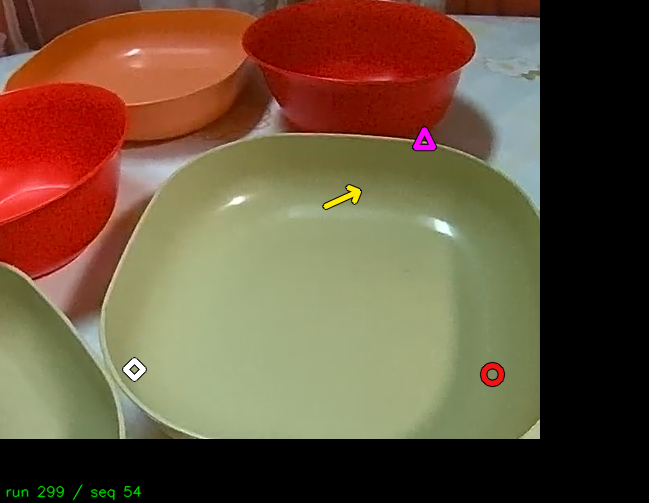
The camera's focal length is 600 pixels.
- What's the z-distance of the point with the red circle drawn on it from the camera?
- 7.0 in.
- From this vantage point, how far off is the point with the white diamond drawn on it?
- 7.1 in.
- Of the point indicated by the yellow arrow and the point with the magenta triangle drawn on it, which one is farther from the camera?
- The point with the magenta triangle drawn on it.
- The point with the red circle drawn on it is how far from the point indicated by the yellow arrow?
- 3.9 in.
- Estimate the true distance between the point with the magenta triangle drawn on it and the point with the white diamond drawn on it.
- 8.1 in.
